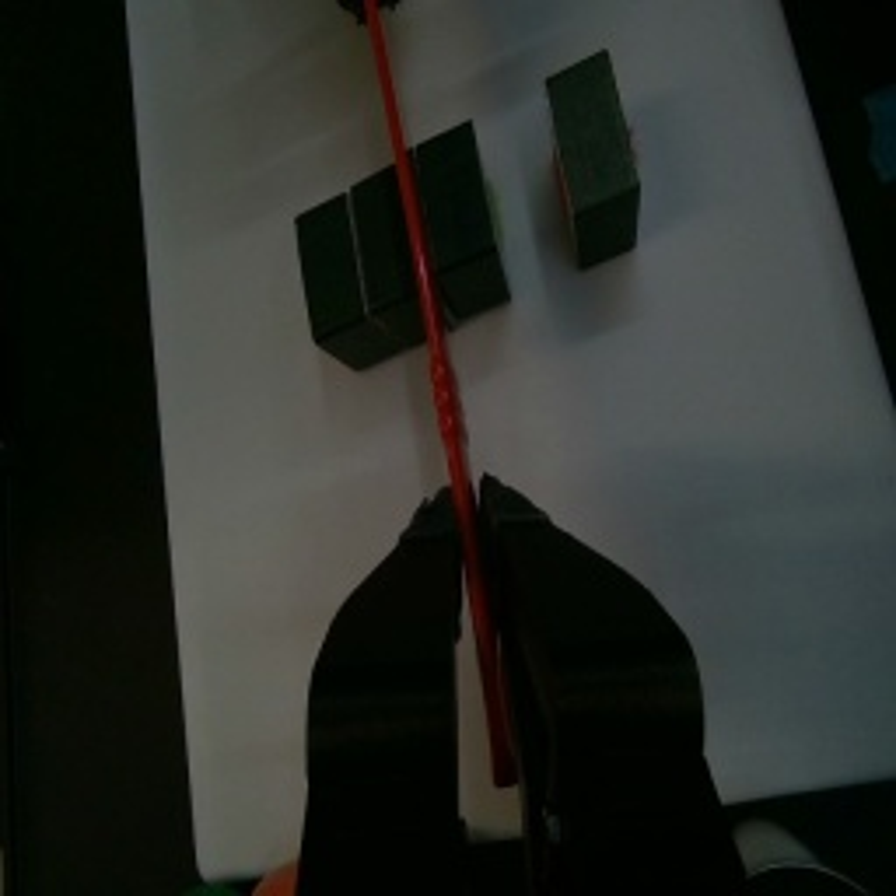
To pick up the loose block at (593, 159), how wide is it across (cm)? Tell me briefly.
The real width of the loose block at (593, 159) is roughly 2 centimeters.
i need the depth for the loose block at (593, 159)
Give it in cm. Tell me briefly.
The distance from the camera to the loose block at (593, 159) is 16 centimeters.
